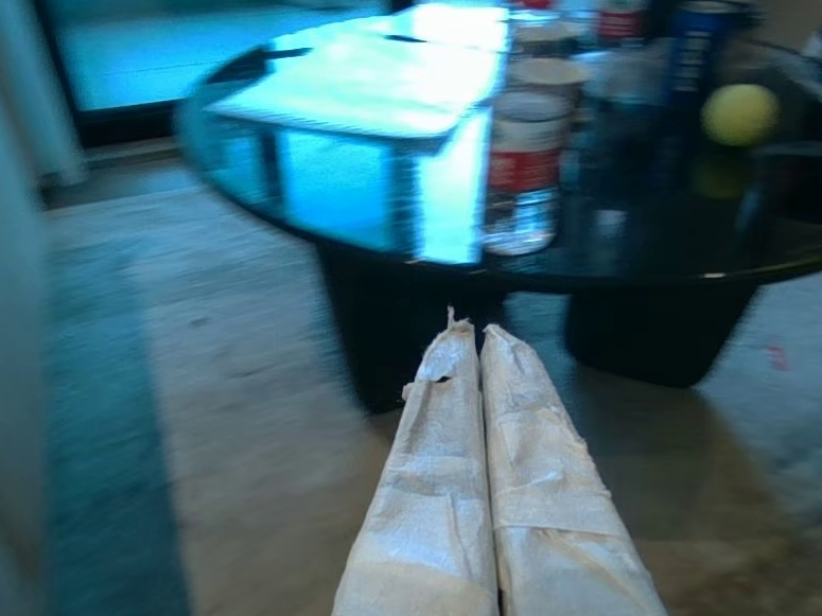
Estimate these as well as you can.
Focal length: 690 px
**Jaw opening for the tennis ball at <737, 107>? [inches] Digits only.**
3.3

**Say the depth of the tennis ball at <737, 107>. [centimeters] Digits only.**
74.1

